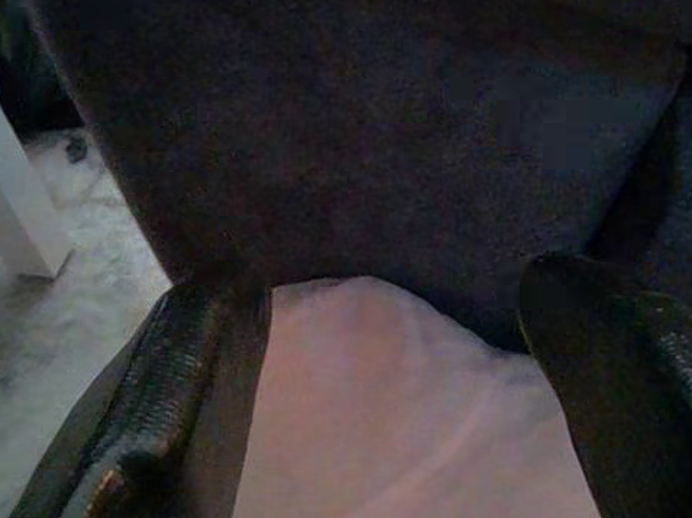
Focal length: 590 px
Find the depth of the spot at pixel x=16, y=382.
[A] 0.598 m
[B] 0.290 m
A

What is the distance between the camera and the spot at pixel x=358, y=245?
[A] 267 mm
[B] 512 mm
A

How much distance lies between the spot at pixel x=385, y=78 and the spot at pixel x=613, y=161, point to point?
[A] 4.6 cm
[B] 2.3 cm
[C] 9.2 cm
C

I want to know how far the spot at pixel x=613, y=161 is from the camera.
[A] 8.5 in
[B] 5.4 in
A

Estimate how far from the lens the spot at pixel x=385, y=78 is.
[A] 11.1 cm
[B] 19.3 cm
B

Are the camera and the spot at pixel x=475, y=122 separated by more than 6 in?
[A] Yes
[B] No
A

